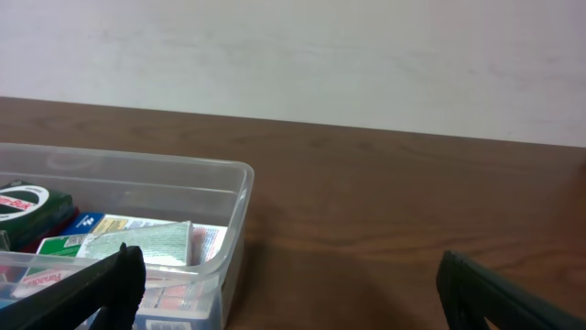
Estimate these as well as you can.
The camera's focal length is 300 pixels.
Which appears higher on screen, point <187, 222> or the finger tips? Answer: Point <187, 222>
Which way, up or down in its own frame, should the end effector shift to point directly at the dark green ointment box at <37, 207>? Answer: Down
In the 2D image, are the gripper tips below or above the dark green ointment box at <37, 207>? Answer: Below
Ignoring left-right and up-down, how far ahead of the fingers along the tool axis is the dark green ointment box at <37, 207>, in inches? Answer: Approximately 5.9 in
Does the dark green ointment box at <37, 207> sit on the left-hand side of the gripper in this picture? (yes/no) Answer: Yes
